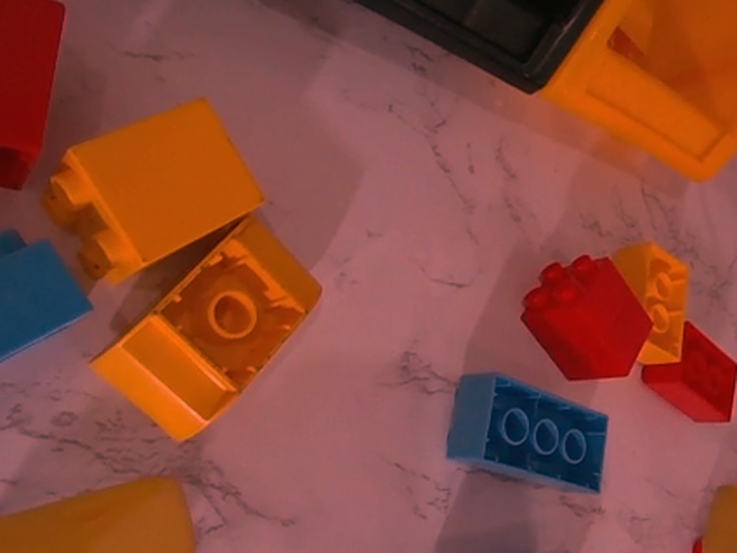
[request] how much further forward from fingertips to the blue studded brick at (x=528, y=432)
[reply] around 123 mm
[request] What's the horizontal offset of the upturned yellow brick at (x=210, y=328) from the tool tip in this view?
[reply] left by 64 mm
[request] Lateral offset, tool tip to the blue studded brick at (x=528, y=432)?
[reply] right by 28 mm
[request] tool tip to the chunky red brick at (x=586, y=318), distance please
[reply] around 178 mm
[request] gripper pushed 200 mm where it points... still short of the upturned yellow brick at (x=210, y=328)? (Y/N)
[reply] N
